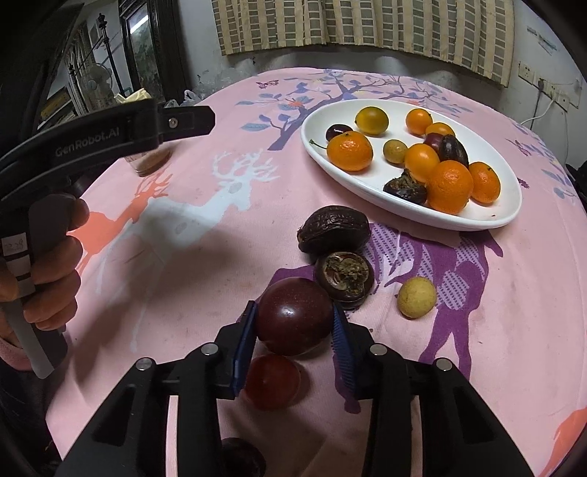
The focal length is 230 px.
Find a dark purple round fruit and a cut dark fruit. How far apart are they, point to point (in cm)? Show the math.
Dark purple round fruit: pixel (294, 316), depth ~ 10.0 cm
Cut dark fruit: pixel (345, 279), depth ~ 12.6 cm
Offset across the image ~ 3.2 cm
Depth offset = 12.6 - 10.0 = 2.6 cm
Distance = sqrt(offset across the image**2 + depth offset**2) = sqrt(3.2**2 + 2.6**2) = 4.1 cm
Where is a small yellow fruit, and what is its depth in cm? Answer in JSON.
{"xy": [416, 297], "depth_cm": 11.4}
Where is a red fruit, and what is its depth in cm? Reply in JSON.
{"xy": [272, 382], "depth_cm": 9.2}
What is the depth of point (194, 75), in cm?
112.2
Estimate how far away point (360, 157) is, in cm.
18.2
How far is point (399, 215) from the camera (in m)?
0.15
